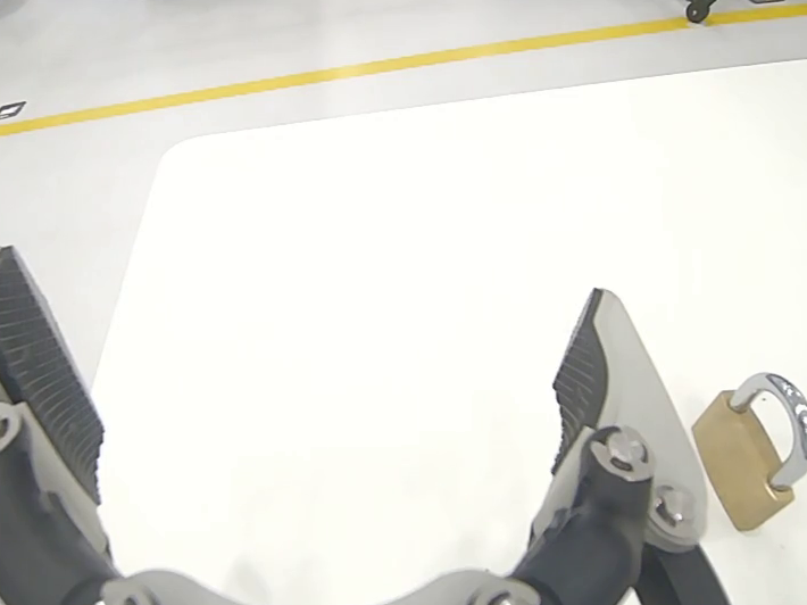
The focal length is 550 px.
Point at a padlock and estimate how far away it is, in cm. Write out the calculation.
Pixel: (753, 481)
Edges: (732, 392), (791, 501)
Apparent span = √((791 − 732)² + (501 − 392)²) = 124 px
True span ≈ 4.3 cm
Distance from the camera = focal length × true span / apparent span = 550 × 4.3 / 124 = 19.1 cm
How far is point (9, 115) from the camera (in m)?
2.193
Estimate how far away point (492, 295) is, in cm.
30.4
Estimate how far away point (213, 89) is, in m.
2.079
